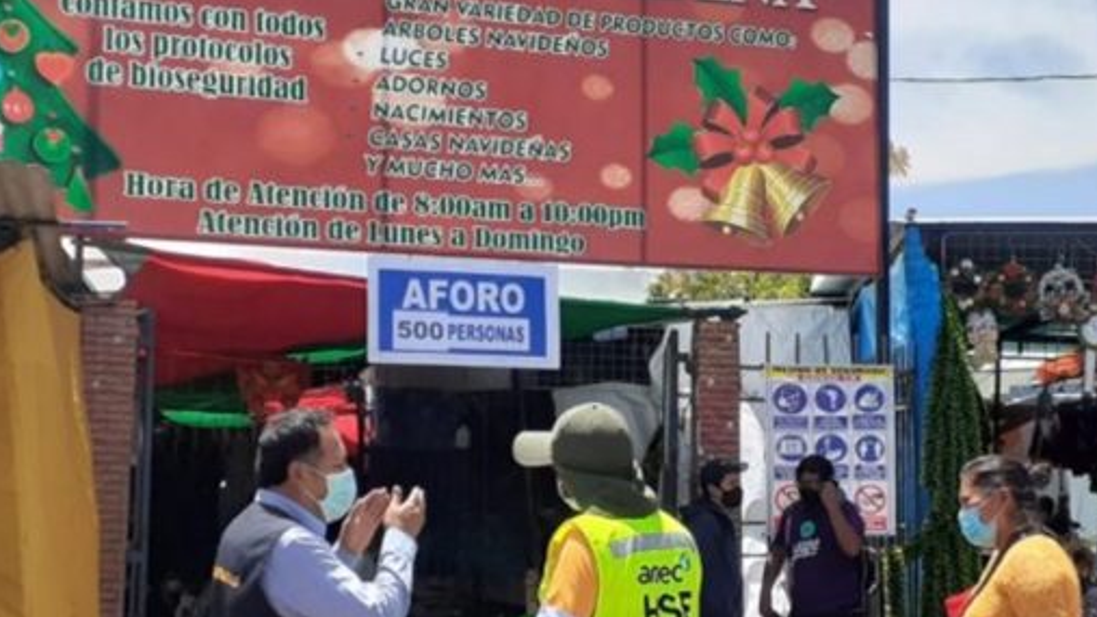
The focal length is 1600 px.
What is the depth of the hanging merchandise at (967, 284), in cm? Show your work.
Opposite edges: (965, 257), (965, 311)
Real size ≈ 37.0 cm
Size in the image = 311 − 257 = 54 px
Distance from the camera = focal length × real size / size in the image = 1600 × 37.0 / 54 = 1096.3 cm
